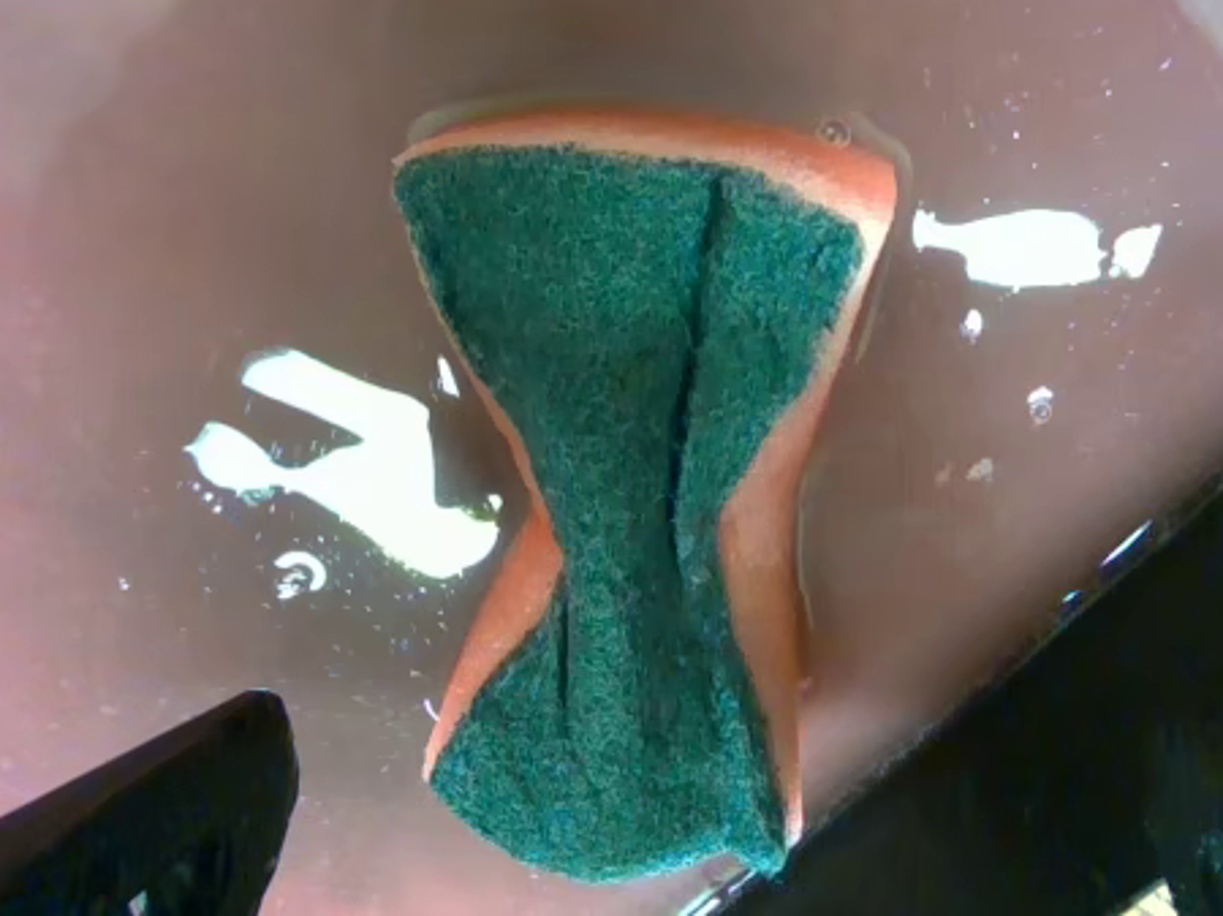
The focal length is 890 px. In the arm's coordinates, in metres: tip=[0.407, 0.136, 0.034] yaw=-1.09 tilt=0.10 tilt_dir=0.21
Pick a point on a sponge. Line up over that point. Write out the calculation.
Sponge: at (626, 482)
Where the gripper would land: (714, 676)
Offset right in the image ≈ -0.009 m
Offset up in the image ≈ 0.025 m
Image right, in the arm's axes = (cos(yaw), sin(yaw)) = (cos(-1.09), sin(-1.09)) = (0.462, -0.887)
Image up, in the arm's axes = (-sin(yaw), cos(yaw)) = (0.887, 0.462)
Move = offset right × image right + offset up × image up = -0.009 × (0.462, -0.887) + 0.025 × (0.887, 0.462) = (0.018, 0.020) m
Target = tip + move = (0.407, 0.136) + (0.018, 0.020) = (0.425, 0.156) m
Length of the move = √(0.018² + 0.020²) = 0.027 m
Lined up before moving (within 0.02 m)? 0.027 ≥ 0.02, so no
